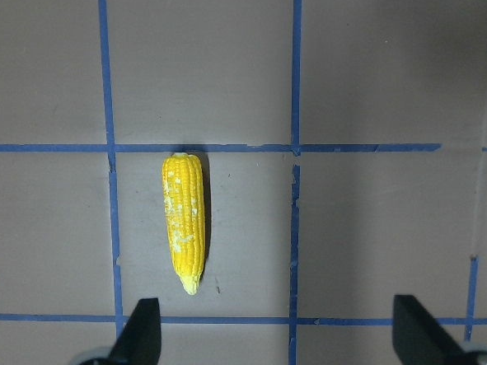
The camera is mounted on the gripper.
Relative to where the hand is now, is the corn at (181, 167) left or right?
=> left
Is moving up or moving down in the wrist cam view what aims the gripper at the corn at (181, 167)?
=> up
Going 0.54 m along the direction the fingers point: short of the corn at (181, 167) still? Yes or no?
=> No
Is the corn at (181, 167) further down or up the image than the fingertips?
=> Up
